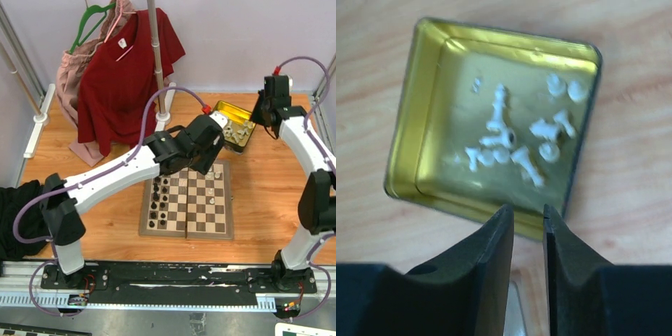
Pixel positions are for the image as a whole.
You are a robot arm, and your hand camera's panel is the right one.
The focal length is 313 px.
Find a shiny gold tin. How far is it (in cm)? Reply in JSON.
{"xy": [413, 123], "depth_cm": 31.1}
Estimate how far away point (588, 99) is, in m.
0.258
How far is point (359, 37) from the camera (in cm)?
35.4
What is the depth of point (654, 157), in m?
0.293
